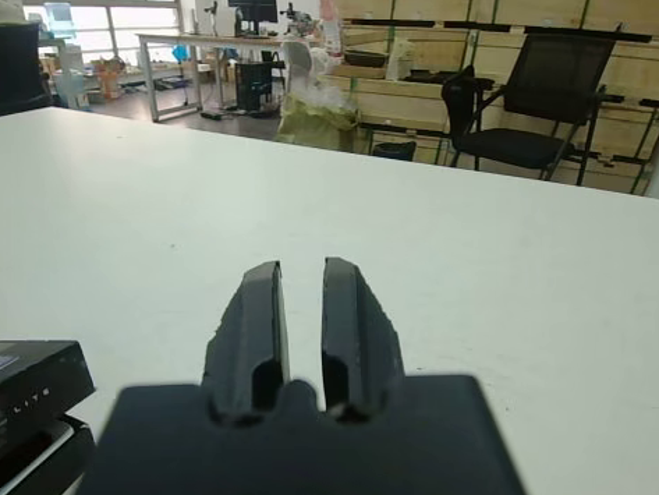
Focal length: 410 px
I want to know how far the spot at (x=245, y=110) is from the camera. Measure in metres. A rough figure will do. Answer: 4.36m
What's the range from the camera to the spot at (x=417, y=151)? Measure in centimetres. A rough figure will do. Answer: 262cm
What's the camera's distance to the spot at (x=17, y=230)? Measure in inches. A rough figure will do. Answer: 15in
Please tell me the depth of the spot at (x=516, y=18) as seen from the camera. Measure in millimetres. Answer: 2331mm
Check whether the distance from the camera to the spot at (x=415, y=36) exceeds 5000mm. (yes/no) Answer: no
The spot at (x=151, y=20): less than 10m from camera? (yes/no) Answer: yes
